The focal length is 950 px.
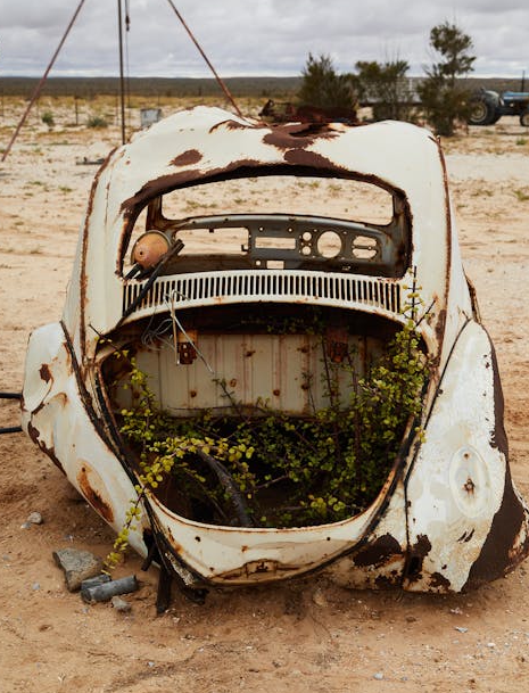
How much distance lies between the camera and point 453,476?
3.57 metres

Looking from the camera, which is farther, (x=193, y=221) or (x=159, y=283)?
(x=193, y=221)

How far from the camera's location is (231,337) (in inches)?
177

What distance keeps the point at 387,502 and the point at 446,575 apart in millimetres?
348

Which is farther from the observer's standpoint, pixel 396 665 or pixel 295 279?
pixel 295 279

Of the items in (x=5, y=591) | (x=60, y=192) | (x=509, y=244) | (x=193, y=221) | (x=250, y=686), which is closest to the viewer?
(x=250, y=686)

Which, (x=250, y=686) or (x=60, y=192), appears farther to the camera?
(x=60, y=192)

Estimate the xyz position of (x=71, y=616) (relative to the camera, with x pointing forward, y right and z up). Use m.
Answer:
(3.68, -0.75, -1.04)

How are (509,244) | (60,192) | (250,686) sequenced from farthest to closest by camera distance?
(60,192) → (509,244) → (250,686)

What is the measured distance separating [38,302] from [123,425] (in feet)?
15.4

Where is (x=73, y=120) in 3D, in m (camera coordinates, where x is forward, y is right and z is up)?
(35.44, -7.15, 8.47)

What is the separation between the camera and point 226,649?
343 cm

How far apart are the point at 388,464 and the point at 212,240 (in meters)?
7.60

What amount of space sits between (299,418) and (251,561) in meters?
1.22

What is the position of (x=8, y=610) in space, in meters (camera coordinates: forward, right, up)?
(3.73, -1.01, -1.04)

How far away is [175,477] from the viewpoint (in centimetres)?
426

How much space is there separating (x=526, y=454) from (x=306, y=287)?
2028 millimetres

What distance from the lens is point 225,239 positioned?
11341mm

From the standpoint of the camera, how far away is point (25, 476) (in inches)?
199

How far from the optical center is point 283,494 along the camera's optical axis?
4655mm

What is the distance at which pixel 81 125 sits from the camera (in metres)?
31.5

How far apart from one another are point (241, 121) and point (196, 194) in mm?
9868

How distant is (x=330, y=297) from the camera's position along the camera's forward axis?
3.87m
